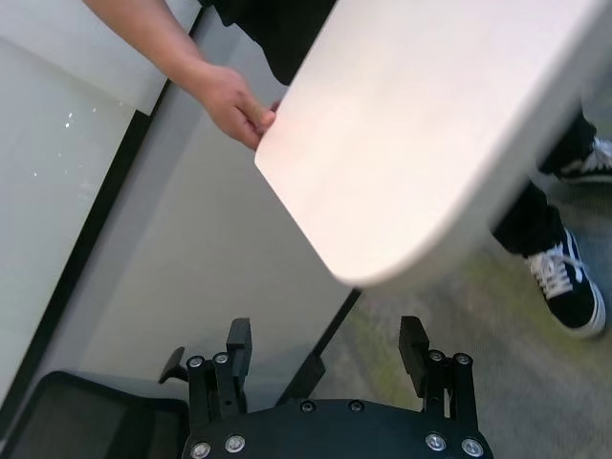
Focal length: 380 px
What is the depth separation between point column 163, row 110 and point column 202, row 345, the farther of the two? ~1.3 feet.
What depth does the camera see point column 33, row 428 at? ~4.5 feet.
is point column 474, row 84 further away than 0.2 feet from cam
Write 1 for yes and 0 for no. 1
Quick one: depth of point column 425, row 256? ~0.4 feet.
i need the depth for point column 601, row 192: ~3.2 feet.
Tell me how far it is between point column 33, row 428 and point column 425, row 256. ~5.7 feet.
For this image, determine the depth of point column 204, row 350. ~5.5 feet.
